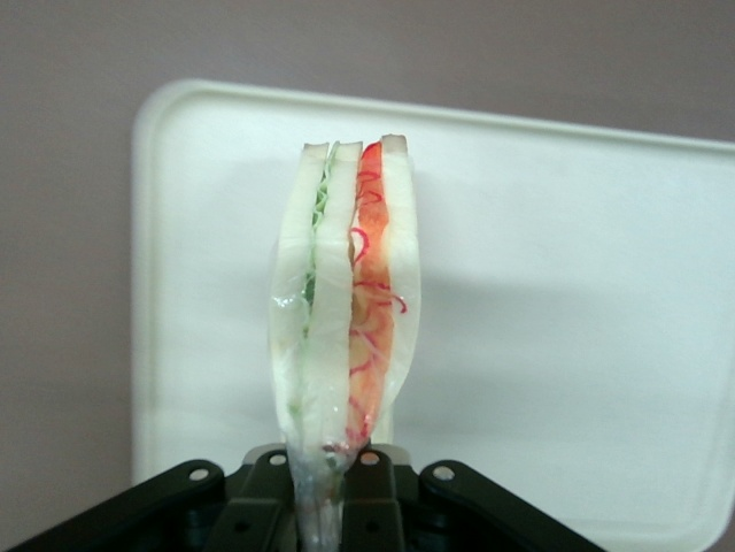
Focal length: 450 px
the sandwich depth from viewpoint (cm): 13.4
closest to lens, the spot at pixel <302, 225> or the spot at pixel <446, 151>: spot at pixel <302, 225>
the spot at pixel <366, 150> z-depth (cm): 17.1
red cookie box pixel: Not in this picture.
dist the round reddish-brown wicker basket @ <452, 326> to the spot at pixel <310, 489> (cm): Can't see any round reddish-brown wicker basket.
